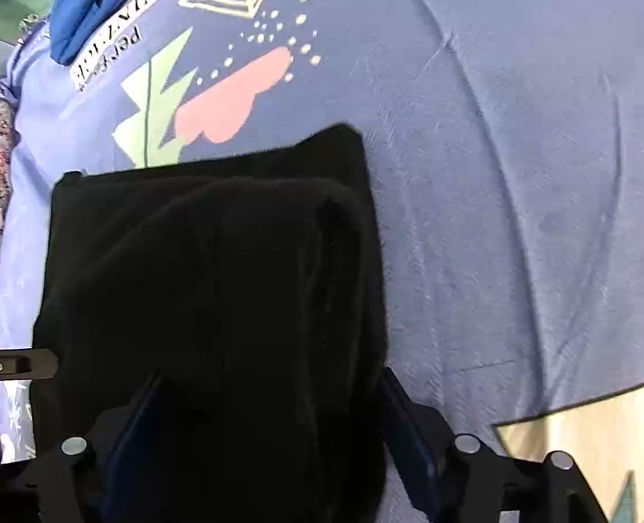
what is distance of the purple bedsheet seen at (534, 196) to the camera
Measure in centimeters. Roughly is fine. Depth: 11 centimeters.
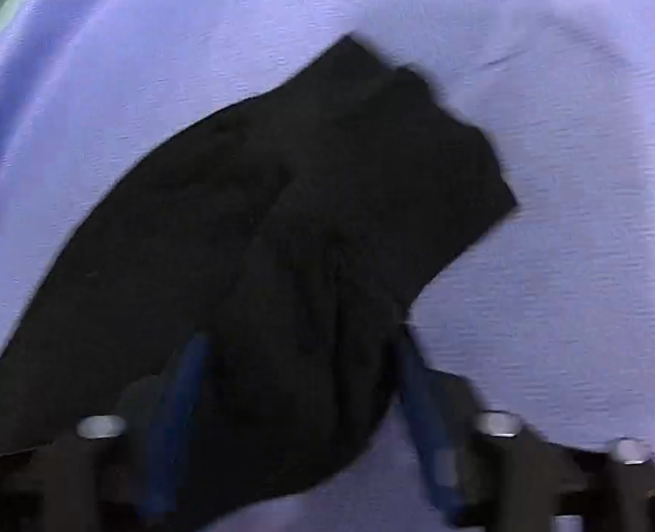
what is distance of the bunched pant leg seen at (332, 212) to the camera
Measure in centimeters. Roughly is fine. Depth: 13 centimeters.
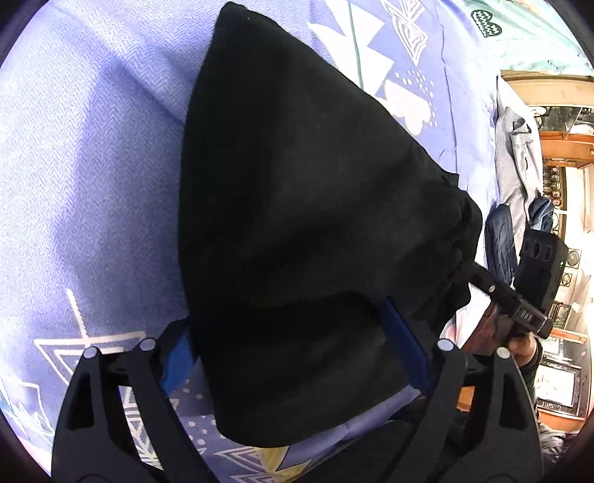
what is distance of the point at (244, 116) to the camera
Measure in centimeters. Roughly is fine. Depth: 8 centimeters.
